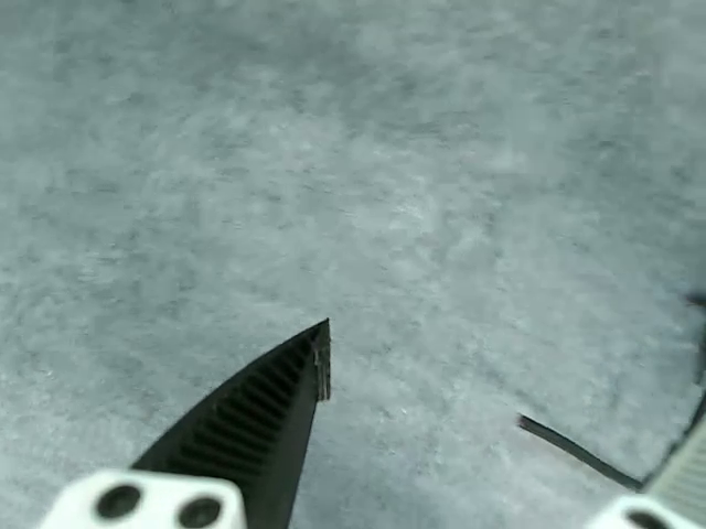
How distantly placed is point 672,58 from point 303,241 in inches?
5.72

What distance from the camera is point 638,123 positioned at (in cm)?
17.6

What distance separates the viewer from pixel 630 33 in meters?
0.169

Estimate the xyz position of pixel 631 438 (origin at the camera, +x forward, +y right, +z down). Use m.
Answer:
(0.210, 0.117, 0.072)

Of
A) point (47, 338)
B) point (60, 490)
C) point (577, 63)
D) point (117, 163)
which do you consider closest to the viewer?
point (577, 63)

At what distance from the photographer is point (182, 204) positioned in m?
0.199

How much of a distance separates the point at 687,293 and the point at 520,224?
0.229 ft

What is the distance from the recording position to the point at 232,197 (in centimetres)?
19.6

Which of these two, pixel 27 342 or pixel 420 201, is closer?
pixel 420 201

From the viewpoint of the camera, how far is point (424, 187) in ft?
0.619

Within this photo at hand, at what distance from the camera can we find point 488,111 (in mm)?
180

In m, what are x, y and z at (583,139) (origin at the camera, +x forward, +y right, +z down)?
(0.179, 0.082, -0.045)

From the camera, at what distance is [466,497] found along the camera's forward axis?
0.224 metres

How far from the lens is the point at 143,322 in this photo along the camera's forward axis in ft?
0.702

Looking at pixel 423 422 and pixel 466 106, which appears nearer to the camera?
pixel 466 106

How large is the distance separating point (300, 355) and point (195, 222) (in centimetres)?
10.1

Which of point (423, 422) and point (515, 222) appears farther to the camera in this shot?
point (423, 422)

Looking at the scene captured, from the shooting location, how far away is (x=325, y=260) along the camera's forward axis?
200mm

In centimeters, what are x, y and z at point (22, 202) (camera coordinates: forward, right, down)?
(20.4, -13.5, -2.6)

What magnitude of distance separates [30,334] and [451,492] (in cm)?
19.9

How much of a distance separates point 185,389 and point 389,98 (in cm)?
15.0

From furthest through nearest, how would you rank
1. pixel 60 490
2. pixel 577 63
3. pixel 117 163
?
pixel 60 490 → pixel 117 163 → pixel 577 63

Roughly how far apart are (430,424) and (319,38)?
0.528ft
